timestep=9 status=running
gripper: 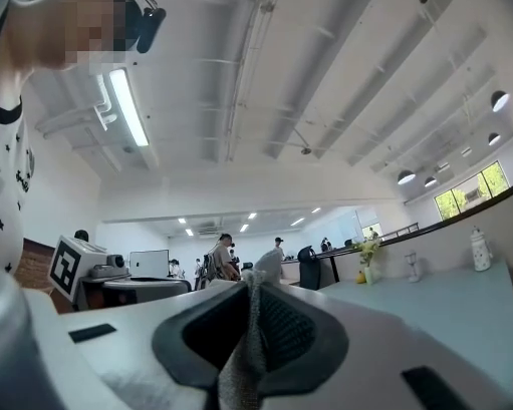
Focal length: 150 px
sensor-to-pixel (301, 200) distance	3.50 m.
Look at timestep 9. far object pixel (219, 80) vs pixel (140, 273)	Pixel (140, 273).
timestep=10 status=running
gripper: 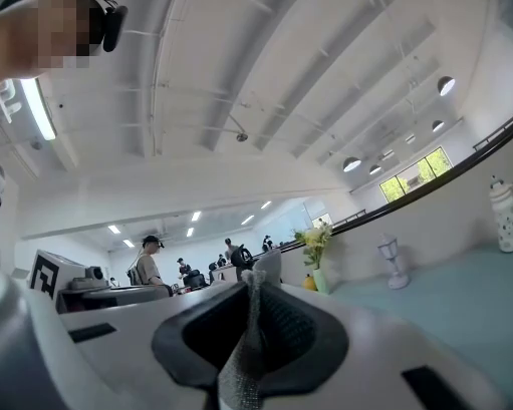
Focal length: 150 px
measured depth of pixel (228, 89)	2.23 m.
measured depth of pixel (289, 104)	3.03 m.
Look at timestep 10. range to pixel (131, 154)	2.32 m.
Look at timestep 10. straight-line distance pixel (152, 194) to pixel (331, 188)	5.52 m.
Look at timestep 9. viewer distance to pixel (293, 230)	5.52 m.
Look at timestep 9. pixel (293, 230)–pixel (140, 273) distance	5.00 m.
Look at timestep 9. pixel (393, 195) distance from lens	4.69 m.
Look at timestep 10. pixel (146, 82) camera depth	1.35 m.
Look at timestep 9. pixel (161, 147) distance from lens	2.60 m.
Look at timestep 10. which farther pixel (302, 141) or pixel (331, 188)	Pixel (331, 188).
